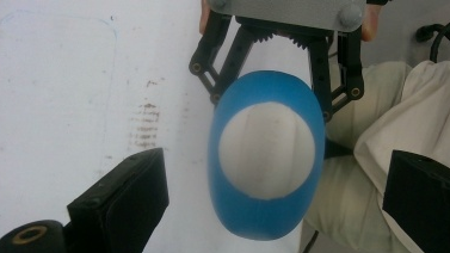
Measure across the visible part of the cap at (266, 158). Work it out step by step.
True size ≈ 7.6 cm
Edges: (266, 71), (266, 239)
Size in the image = 239 − 71 = 168 px
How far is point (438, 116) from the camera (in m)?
0.39
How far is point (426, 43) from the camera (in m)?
0.93
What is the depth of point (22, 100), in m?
0.38
